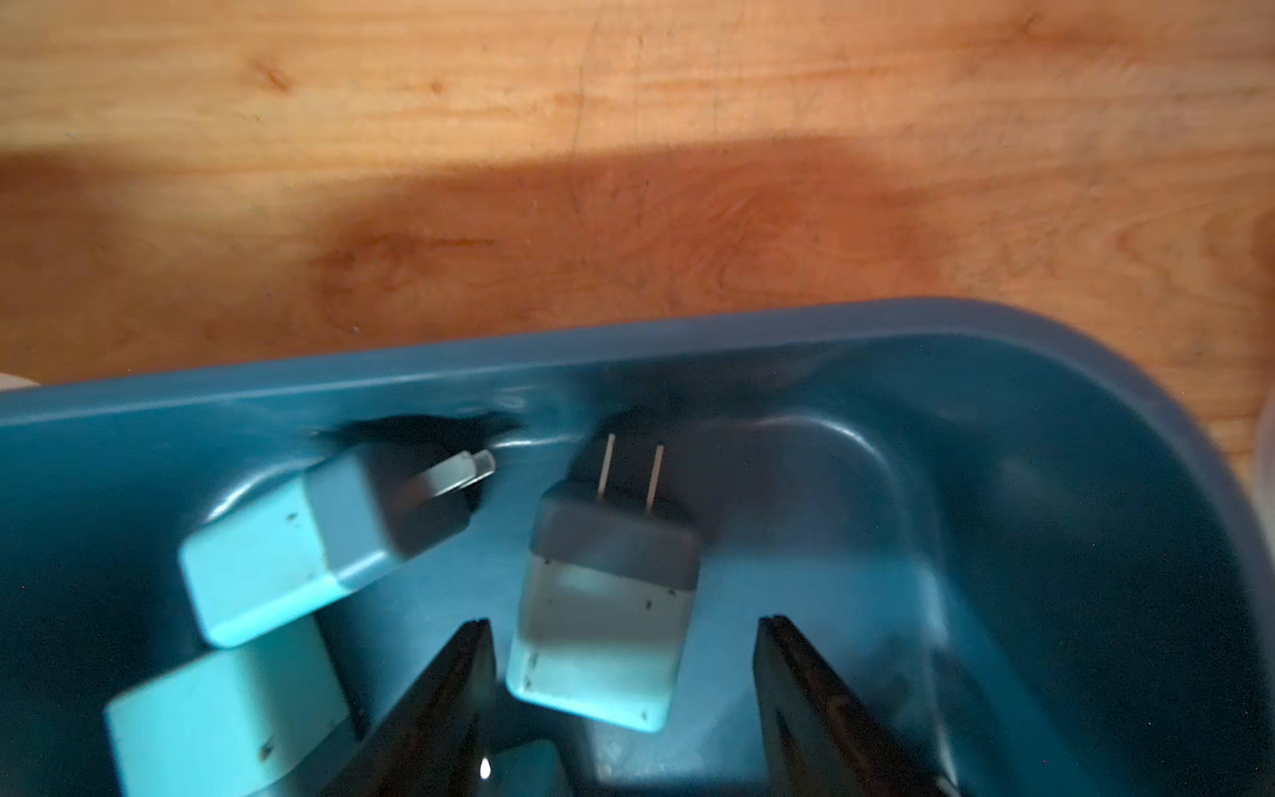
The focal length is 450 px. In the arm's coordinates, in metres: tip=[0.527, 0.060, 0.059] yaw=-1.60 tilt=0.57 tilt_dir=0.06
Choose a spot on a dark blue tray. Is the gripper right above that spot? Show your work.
Dark blue tray: at (945, 485)
Spot straight below the gripper: (627, 629)
Error right in the picture ≈ 0.084 m
Error up in the picture ≈ 0.029 m
Picture right, in the arm's axes = (cos(yaw), sin(yaw)) = (cos(-1.60), sin(-1.60)) = (-0.029, -1.000)
Picture up, in the arm's axes = (-sin(yaw), cos(yaw)) = (1.000, -0.029)
Move = error right × picture right + error up × picture up = 0.084 × (-0.029, -1.000) + 0.029 × (1.000, -0.029) = (0.027, -0.085) m
New position = tip + move = (0.527, 0.060) + (0.027, -0.085) = (0.554, -0.025) m
Distance to move = √(0.027² + (-0.085)²) = 0.089 m
Lined up (within 0.02 m)? 0.089 ≥ 0.02, so no
